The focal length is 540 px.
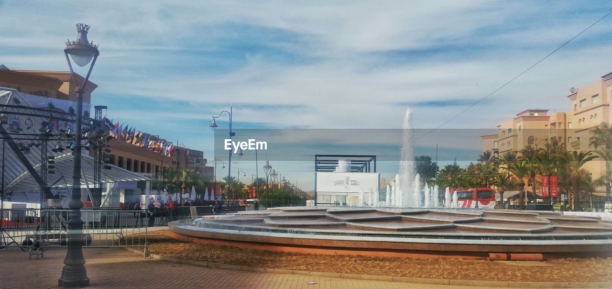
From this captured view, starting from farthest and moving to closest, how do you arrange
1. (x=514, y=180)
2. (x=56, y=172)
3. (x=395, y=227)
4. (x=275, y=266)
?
(x=514, y=180), (x=56, y=172), (x=395, y=227), (x=275, y=266)

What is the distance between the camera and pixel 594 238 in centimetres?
1426

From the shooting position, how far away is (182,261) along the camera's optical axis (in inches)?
506

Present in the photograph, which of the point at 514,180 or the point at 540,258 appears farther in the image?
the point at 514,180

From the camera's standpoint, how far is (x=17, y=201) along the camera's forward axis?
3888 centimetres

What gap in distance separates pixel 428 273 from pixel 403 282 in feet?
2.64

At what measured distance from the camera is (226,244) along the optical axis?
1498 cm

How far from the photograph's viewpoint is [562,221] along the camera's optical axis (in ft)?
58.8

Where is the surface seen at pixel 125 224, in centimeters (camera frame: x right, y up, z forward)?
(-577, -256, 1731)

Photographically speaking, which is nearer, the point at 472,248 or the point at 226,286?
the point at 226,286

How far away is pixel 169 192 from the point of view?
78.4m

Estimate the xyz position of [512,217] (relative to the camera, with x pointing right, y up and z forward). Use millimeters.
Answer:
(6813, -2402, 17844)

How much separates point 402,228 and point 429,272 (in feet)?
9.35

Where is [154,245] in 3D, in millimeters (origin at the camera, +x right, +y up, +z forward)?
(-4568, -3029, 16297)

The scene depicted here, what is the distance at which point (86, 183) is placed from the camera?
27.8m

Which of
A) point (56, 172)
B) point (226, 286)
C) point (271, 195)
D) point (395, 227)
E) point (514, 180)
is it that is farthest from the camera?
point (514, 180)

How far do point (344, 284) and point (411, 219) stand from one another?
670cm

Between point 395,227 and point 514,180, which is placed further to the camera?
point 514,180

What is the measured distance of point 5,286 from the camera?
9805 mm

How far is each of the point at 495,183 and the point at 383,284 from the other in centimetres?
6079

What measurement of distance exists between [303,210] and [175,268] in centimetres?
790

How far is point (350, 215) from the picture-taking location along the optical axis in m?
17.5

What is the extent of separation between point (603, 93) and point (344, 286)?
1139 inches
